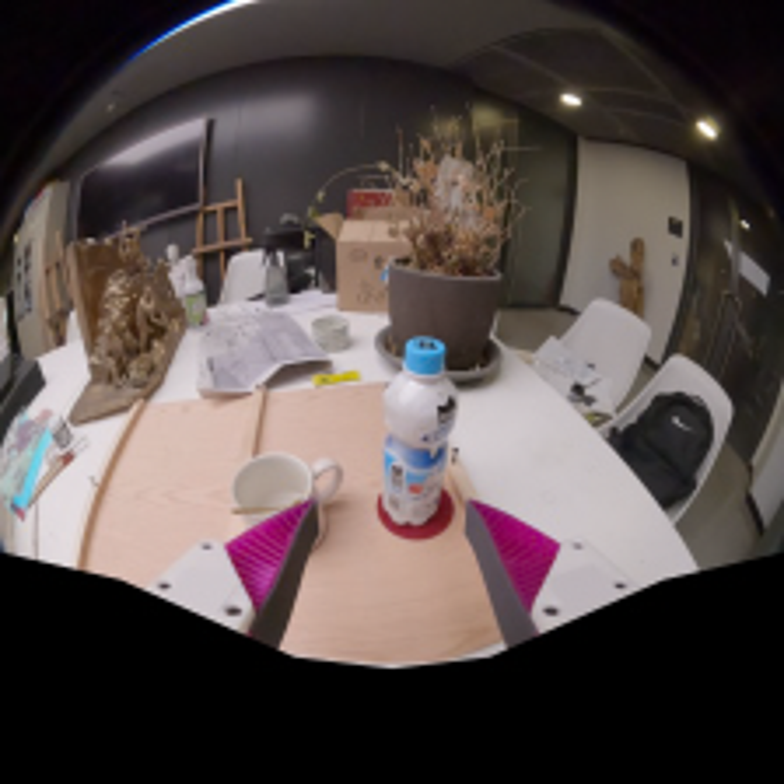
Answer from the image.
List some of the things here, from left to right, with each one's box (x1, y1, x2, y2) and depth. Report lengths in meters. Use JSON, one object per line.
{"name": "wooden board", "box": [84, 385, 500, 665], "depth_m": 0.252}
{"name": "plastic bottle", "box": [182, 256, 206, 326], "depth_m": 0.693}
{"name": "wooden easel", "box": [192, 178, 252, 280], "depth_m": 1.907}
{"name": "white chair", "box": [220, 248, 266, 304], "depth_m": 1.574}
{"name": "white mug", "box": [231, 452, 343, 528], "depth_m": 0.315}
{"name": "plastic bottle", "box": [266, 252, 290, 308], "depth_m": 0.895}
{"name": "cardboard box", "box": [318, 214, 410, 312], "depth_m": 0.785}
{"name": "red round coaster", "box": [378, 490, 455, 539], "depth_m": 0.342}
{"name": "plastic bottle", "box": [382, 336, 458, 525], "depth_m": 0.242}
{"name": "gray plant pot", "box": [388, 266, 500, 371], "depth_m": 0.513}
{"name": "white chair", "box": [560, 298, 651, 406], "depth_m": 1.088}

